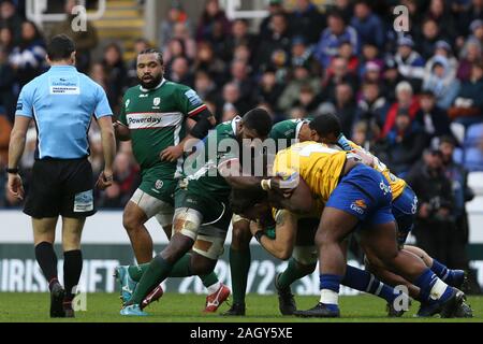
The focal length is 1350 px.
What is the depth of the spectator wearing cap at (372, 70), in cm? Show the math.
Edges: (371, 60), (371, 82)
Actual size ~ 32.2 cm
Apparent size = 82 - 60 = 22 px
Distance = focal length * actual size / apparent size = 1350 * 32.2 / 22 = 1975.9 cm
